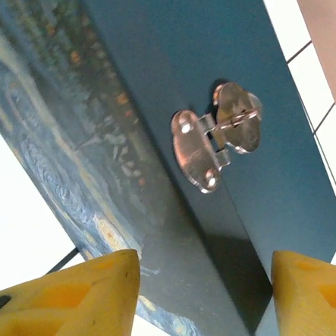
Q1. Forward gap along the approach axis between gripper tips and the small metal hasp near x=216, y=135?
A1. The forward offset of the small metal hasp near x=216, y=135 from the gripper's fingertips along the approach axis is 1.0 cm.

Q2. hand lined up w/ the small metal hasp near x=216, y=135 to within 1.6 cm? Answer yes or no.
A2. no

